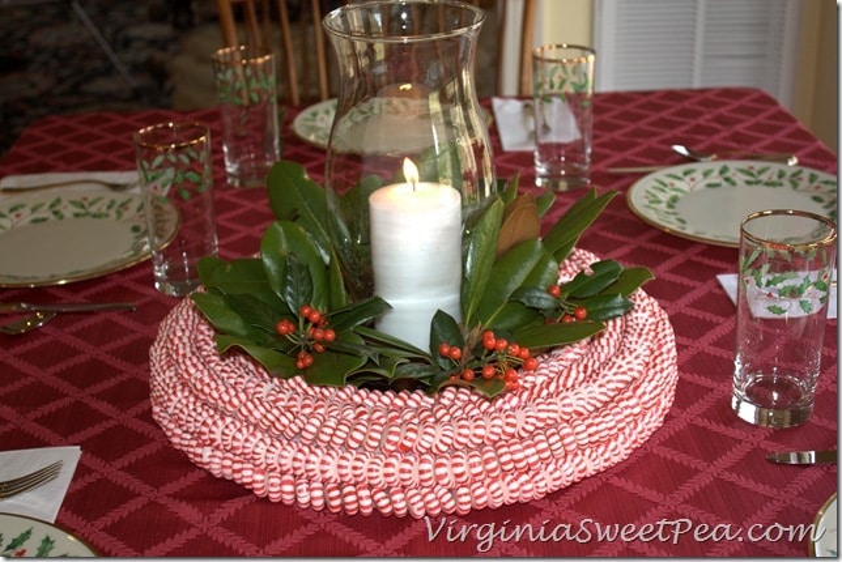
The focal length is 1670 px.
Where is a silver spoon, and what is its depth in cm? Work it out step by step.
Pixel: (724, 154)
Edge pixels: (672, 149), (796, 160)
Apparent size = √((796 - 672)² + (160 - 149)²) = 124 px
True size ≈ 14.7 cm
Distance from the camera = focal length · true size / apparent size = 1670 · 14.7 / 124 = 198.0 cm
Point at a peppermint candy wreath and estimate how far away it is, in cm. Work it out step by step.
Pixel: (417, 426)
Edge pixels: (166, 430), (668, 407)
Apparent size = √((668 - 166)² + (430 - 407)²) = 503 px
True size ≈ 40.4 cm
Distance from the camera = focal length · true size / apparent size = 1670 · 40.4 / 503 = 134.1 cm
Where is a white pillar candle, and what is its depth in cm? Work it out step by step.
Pixel: (416, 255)
Edge pixels: (409, 161), (416, 345)
Apparent size = √((416 - 409)² + (345 - 161)²) = 184 px
True size ≈ 15.5 cm
Distance from the camera = focal length · true size / apparent size = 1670 · 15.5 / 184 = 140.7 cm
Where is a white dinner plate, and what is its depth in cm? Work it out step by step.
Pixel: (728, 198)
Edge pixels: (629, 205), (836, 187)
Apparent size = √((836 - 629)² + (205 - 187)²) = 208 px
True size ≈ 23.0 cm
Distance from the camera = focal length · true size / apparent size = 1670 · 23.0 / 208 = 184.7 cm
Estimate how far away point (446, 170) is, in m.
1.411
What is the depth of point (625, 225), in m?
1.808
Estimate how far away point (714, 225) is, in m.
1.785
